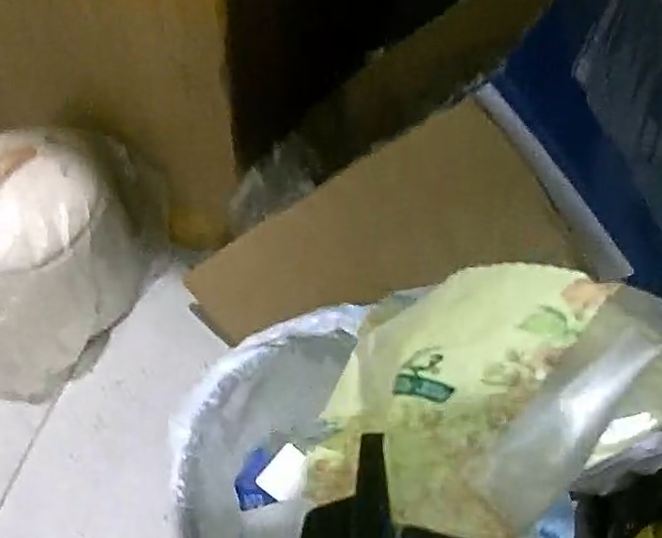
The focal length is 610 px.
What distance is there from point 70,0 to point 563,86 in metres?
0.37

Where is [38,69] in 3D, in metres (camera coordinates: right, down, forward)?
(-0.283, -0.191, 0.515)

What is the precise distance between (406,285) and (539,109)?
0.15 metres

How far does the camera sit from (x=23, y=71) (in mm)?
527

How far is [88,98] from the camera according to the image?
53.3 cm

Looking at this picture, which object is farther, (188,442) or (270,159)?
(270,159)

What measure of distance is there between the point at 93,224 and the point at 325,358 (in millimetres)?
264

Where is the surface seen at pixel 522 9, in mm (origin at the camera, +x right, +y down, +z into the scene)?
(161, -226, 474)

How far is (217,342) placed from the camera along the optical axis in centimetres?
65.0

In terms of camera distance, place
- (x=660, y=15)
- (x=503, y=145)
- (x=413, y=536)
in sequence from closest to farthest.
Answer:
1. (x=413, y=536)
2. (x=503, y=145)
3. (x=660, y=15)

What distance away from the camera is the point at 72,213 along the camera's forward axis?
1.636 feet

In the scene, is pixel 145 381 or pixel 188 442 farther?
pixel 145 381

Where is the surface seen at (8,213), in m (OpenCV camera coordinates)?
(-0.273, -0.048, 0.462)

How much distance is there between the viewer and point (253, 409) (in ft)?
1.29

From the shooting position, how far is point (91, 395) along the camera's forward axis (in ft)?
1.99

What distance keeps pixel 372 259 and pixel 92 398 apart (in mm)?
380

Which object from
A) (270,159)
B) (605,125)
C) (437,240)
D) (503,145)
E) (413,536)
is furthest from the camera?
(270,159)

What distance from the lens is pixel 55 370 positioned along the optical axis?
1.847ft

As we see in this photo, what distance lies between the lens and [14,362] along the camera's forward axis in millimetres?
531

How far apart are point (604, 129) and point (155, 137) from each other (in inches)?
16.00

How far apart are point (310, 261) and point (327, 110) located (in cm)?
27.0

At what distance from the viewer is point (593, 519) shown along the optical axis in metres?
0.55

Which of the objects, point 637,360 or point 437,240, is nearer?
point 637,360
